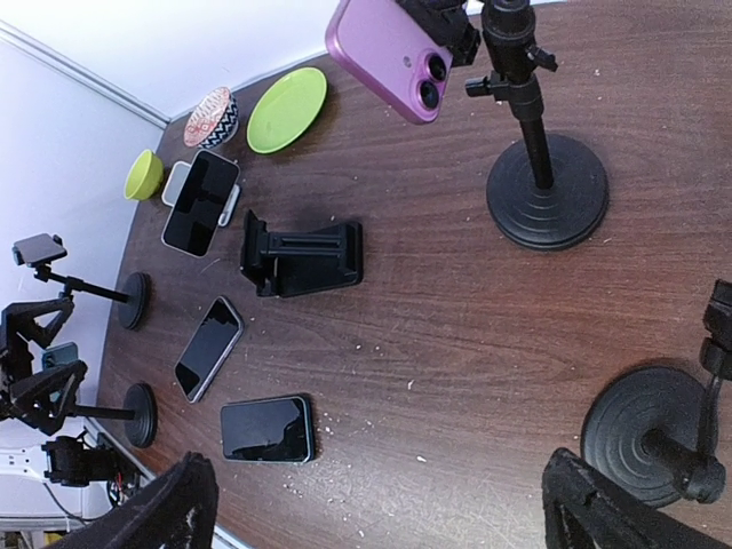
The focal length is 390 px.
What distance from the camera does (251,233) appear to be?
371 millimetres

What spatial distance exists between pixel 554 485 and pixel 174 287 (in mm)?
622

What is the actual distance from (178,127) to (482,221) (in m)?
0.74

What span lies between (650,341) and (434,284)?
0.20 metres

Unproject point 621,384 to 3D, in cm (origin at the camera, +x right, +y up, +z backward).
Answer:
(18.5, -8.4, -23.8)

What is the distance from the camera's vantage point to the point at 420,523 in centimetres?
29.6

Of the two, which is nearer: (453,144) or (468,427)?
(468,427)

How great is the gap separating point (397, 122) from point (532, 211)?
0.669 feet

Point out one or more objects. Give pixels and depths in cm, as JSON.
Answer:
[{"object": "black pole stand", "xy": [538, 149], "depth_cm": 25.3}, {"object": "purple phone", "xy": [395, 52], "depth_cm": 15.5}]

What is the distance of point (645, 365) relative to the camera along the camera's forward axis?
24.1cm

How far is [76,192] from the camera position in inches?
26.56

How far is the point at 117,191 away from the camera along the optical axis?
0.77 m

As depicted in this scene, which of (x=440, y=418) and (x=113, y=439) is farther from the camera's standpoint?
(x=113, y=439)

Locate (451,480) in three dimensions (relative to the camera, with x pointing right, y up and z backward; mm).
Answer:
(68, -179, -295)

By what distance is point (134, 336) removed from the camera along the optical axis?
2.046 feet

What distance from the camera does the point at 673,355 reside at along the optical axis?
0.23 meters

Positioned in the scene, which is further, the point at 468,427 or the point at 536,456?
the point at 468,427

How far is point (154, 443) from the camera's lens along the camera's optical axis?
1.698 ft
